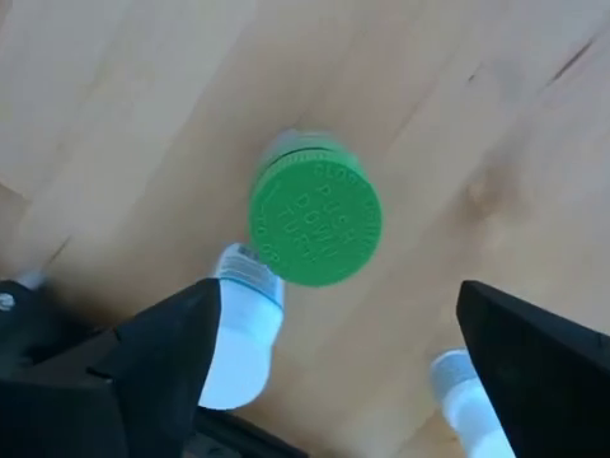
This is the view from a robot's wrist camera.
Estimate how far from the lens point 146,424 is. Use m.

Looks like 0.069 meters.

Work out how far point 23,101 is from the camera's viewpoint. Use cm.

Maybe 19.9 centimeters.

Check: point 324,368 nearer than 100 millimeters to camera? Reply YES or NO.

NO.

